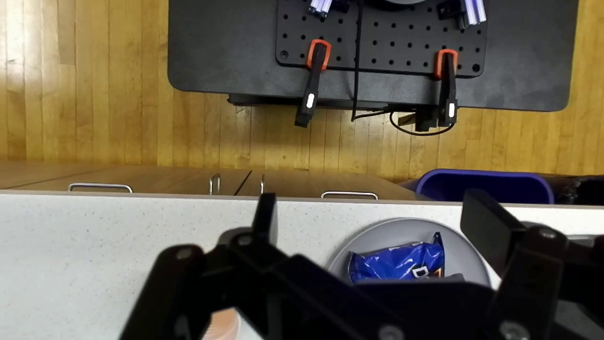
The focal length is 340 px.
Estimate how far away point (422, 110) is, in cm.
55.8
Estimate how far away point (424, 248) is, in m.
0.49
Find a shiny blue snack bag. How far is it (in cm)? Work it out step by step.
Pixel: (412, 261)
Endpoints: (349, 261), (444, 254)
Size in pixels = sqrt((444 - 349)^2 + (261 - 254)^2) = 95 px
Actual size ≈ 13.3 cm
Distance = focal length * actual size / size in pixels = 340 * 13.3 / 95 = 47.6 cm
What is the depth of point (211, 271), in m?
0.11
